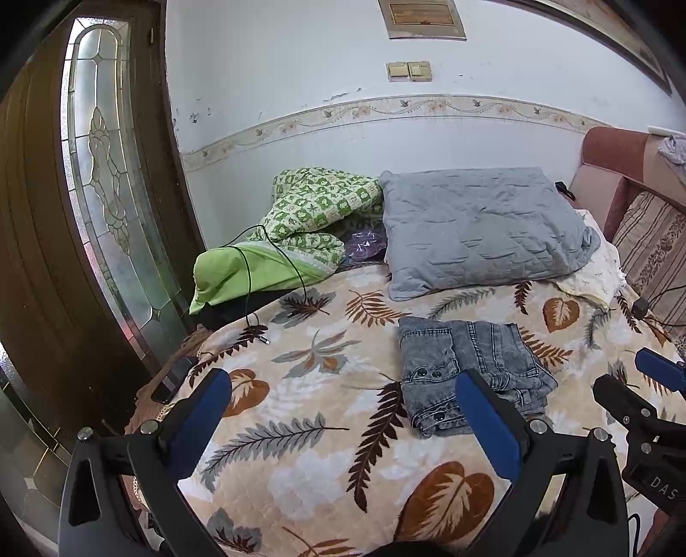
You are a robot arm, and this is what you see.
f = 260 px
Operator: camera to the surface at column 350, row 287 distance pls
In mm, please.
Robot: It's about 708 millimetres away.
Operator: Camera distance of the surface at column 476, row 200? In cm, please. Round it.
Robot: The surface at column 476, row 200 sits about 63 centimetres away.
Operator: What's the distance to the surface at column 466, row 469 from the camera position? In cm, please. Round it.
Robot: I'd say 26 centimetres.
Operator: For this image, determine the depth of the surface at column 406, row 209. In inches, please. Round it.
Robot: It's 27 inches away.
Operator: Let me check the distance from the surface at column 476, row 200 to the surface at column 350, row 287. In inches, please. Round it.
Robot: Around 17 inches.
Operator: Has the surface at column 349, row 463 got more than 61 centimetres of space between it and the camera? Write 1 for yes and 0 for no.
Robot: 0
